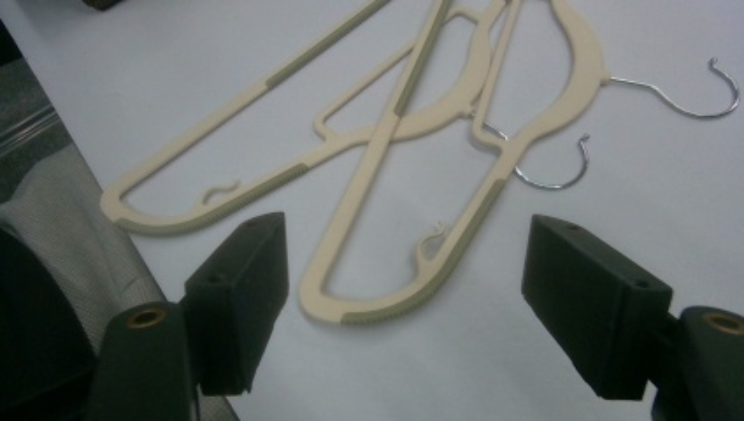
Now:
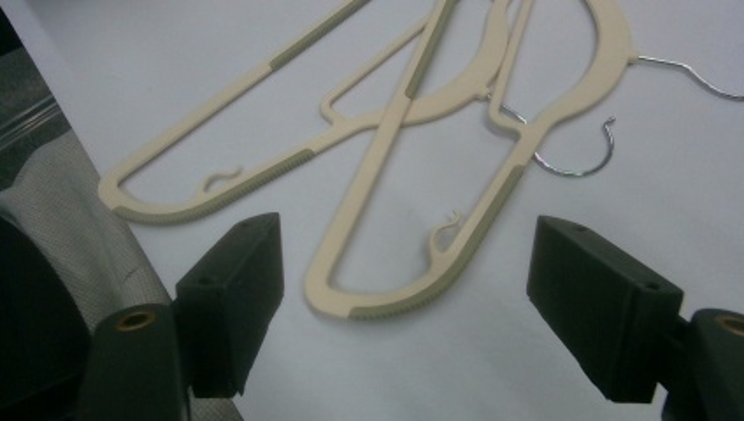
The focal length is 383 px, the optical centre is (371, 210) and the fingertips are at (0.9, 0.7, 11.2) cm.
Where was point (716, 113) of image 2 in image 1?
[682, 130]
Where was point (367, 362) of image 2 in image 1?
[358, 364]
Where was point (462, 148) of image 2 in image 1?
[447, 162]
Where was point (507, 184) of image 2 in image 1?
[489, 197]
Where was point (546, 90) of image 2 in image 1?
[526, 108]
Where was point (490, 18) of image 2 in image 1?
[474, 40]
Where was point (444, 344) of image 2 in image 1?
[432, 347]
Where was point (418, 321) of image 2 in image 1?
[407, 325]
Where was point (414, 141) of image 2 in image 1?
[403, 156]
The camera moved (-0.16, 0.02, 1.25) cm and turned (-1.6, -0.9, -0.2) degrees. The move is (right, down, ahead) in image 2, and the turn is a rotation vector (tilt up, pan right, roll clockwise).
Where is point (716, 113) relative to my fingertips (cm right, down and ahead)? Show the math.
Match in image 1: (682, 130)
Lens distortion: small
With the camera's turn undone = (682, 130) rotated by (1.6, 0.9, 0.2) degrees = (694, 119)
Parallax in x = 694 - 716 = -22 px
Pixels from centre = 694 - 371 = 323 px
Depth = (focal length * move right - pixels from centre * move ahead) / parallax = (383 * (-0.16) - 323 * 1.25) / (-22) = (-61.28 - 403.75) / (-22) = -465.03 / (-22) = 21.1 cm
Right of the camera: about 19.2 cm
Down from the camera: about -5.4 cm
Offset = (right, down, depth) - fingertips = (19.2, -5.4, 21.1) - (0.9, 0.7, 11.2) = (18.3, -6.1, 9.9) cm
Between the fingers? no
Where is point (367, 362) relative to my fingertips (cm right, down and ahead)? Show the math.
Match in image 1: (358, 364)
Lens distortion: small
With the camera's turn undone = (358, 364) rotated by (1.6, 0.9, 0.2) degrees = (364, 352)
Parallax in y = 352 - 362 = -10 px
Pixels from centre = 352 - 210 = 142 px
Depth = (focal length * move down - pixels from centre * move ahead) / parallax = (383 * 0.02 - 142 * 1.25) / (-10) = (7.66 - 177.5) / (-10) = -169.84 / (-10) = 17.0 cm
Right of the camera = (x - centre x) * depth / focal length = (367 - 371) * 17.0 / 383 = -0.2 cm
Down from the camera = (y - centre y) * depth / focal length = (362 - 210) * 17.0 / 383 = 6.7 cm
Offset = (right, down, depth) - fingertips = (-0.2, 6.7, 17.0) - (0.9, 0.7, 11.2) = (-1.1, 6.0, 5.8) cm
Between the fingers? no
